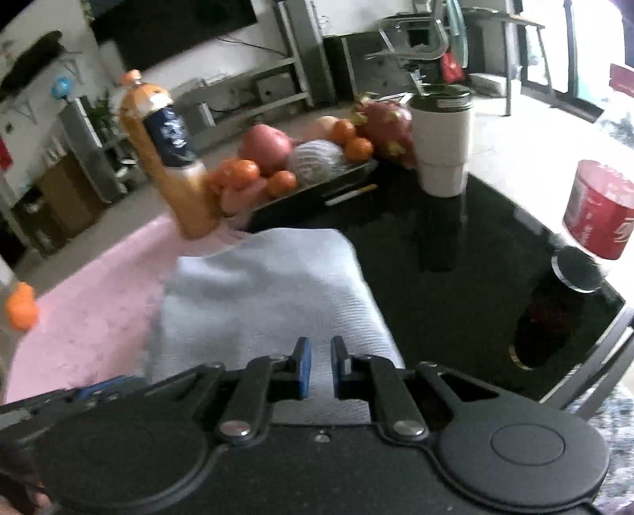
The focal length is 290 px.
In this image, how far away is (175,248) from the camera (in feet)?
1.511

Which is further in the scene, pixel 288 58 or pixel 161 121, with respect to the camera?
pixel 288 58

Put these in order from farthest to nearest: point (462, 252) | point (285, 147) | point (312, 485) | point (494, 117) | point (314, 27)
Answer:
point (314, 27)
point (494, 117)
point (285, 147)
point (462, 252)
point (312, 485)

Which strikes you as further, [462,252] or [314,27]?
[314,27]

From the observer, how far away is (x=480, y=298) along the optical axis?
266mm

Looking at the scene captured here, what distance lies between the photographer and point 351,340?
19.8 centimetres

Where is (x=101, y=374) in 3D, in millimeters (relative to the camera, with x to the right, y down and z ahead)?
(-303, 136, 301)

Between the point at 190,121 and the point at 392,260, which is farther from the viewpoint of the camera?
the point at 190,121

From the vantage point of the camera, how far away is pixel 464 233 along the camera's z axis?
1.086 feet

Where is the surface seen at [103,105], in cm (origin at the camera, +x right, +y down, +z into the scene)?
(-171.1, -132.1, 152.1)

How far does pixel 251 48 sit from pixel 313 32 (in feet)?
1.647

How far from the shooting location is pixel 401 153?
1.365 ft

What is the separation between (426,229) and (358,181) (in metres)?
0.145

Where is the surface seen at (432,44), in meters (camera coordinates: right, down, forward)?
(0.619, -1.320, 1.217)

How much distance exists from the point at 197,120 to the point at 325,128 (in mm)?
1947

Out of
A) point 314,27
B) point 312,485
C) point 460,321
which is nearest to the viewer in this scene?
point 312,485

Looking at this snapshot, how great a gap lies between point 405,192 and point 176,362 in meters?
0.372

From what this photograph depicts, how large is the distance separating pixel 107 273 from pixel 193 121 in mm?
1866

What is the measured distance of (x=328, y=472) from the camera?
4.7cm

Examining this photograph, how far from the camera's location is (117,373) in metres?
0.299

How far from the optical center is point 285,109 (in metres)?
2.107

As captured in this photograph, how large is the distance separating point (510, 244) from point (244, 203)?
35.8cm

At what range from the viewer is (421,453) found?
0.050m
